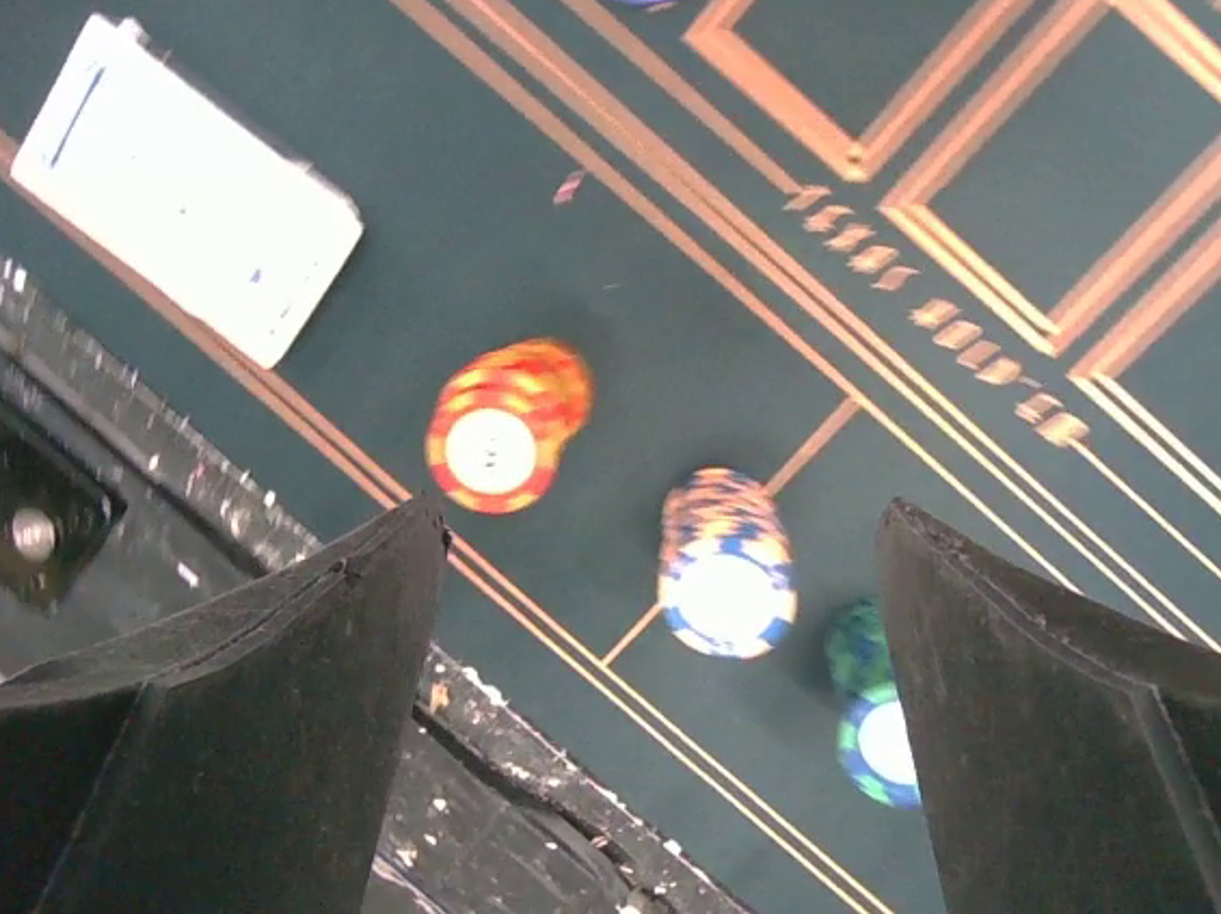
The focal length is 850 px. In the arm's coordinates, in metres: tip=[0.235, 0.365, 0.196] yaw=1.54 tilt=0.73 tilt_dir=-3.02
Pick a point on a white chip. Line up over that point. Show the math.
White chip: at (493, 450)
Spot straight below the gripper: (723, 391)
Offset right in the image: about -0.068 m
Offset up in the image: about -0.011 m
Image right, in the arm's axes = (cos(yaw), sin(yaw)) = (cos(1.54), sin(1.54)) = (0.031, 1.000)
Image up, in the arm's axes = (-sin(yaw), cos(yaw)) = (-1.000, 0.031)
Move = offset right * image right + offset up * image up = -0.068 * (0.031, 1.000) + (-0.011) * (-1.000, 0.031) = (0.009, -0.068) m
Goal = tip + move = (0.235, 0.365) + (0.009, -0.068) = (0.244, 0.297) m
Distance to move = sqrt(0.009^2 + (-0.068)^2) = 0.069 m
Lined up to begin with (within 0.02 m)? 0.069 >= 0.02, so no
